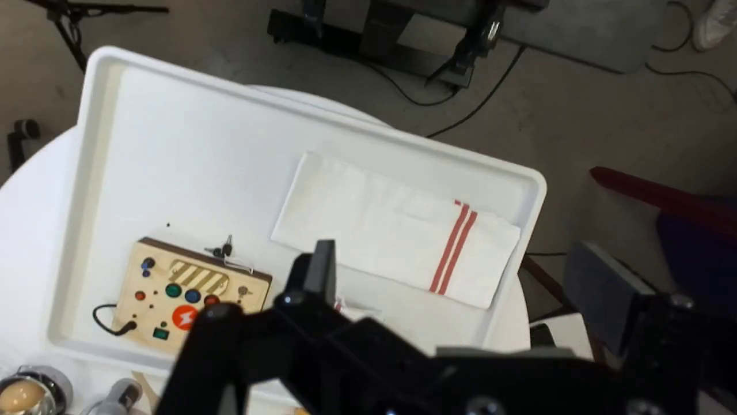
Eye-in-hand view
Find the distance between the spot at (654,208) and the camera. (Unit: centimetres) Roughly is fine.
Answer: Close to 155 cm.
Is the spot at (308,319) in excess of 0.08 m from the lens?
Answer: Yep.
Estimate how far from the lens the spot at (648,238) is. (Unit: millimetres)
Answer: The camera is 1562 mm from the spot at (648,238).
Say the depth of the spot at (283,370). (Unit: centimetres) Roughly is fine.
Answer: I'd say 11 cm.
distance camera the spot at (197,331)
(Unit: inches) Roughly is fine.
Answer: The depth is 4 in.
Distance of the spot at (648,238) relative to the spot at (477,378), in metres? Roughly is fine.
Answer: About 1.80 m apart.
